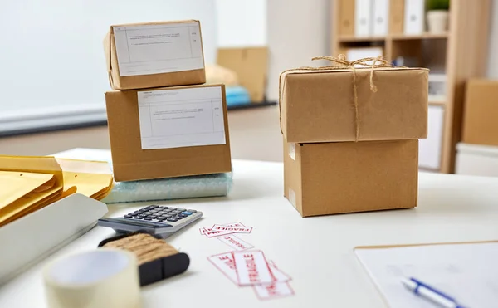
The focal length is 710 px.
Query: In this picture, how far from the camera is the small cardboard box on top seen at <354, 104>? I need it in cm.
Result: ~108.4 cm.
Query: If I'm looking through this camera, how far away is the calculator seen at <153, 220>? I need it in cm.
Result: ~106.5 cm.
Query: Looking at this photo, what's the depth of the spot at <177, 181>? I need it in cm.
Result: ~122.5 cm.
